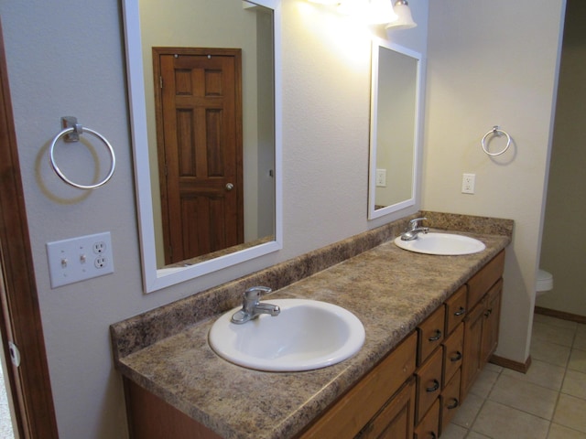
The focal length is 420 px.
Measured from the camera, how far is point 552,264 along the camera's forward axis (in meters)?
3.10

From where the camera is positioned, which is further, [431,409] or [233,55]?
[431,409]

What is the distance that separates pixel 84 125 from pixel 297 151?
80cm

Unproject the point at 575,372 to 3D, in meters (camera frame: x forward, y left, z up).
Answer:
(2.42, -1.64, -0.89)

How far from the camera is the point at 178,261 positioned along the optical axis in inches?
47.2

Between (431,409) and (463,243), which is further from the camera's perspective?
(463,243)

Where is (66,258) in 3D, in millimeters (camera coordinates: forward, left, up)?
(932, 508, -87)

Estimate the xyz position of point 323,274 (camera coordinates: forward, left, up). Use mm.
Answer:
(1695, -125, -226)

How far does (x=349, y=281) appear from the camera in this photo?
1.62 m

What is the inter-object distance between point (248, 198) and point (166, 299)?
0.44m

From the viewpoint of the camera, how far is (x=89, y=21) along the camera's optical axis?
3.02ft

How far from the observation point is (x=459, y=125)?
2441 mm

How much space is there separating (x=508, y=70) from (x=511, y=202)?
2.34ft

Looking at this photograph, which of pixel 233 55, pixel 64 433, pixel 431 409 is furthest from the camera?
pixel 431 409

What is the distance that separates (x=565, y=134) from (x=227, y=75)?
2690mm

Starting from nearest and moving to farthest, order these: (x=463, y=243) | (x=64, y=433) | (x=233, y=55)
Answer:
(x=64, y=433), (x=233, y=55), (x=463, y=243)

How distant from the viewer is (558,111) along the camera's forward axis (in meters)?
2.95

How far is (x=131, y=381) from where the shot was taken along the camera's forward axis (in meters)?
1.08

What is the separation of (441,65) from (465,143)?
48 centimetres

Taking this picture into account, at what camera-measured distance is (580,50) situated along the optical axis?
111 inches

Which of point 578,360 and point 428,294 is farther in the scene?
point 578,360

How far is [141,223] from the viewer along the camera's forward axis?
1065mm

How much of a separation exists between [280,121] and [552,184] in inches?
98.1
